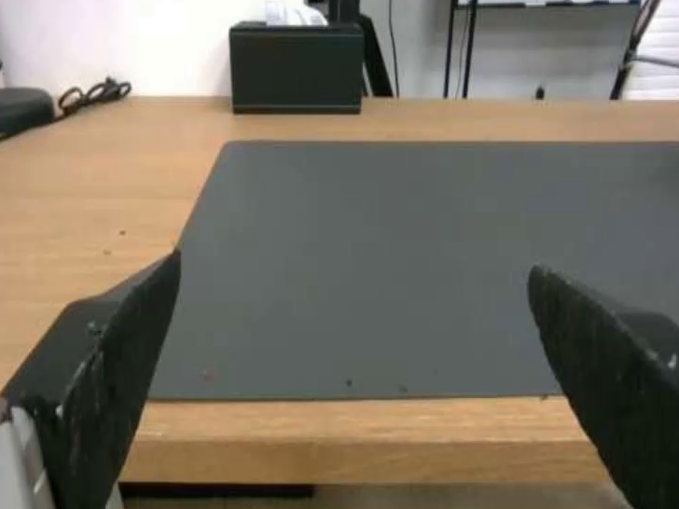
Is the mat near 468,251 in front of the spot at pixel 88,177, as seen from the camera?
Yes
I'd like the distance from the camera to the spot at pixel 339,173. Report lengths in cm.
48.9 cm
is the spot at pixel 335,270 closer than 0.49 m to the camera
Yes
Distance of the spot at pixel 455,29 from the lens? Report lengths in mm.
2900 mm
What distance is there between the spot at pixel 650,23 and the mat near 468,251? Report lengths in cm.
255.3 cm
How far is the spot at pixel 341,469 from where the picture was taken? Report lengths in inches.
8.8 in
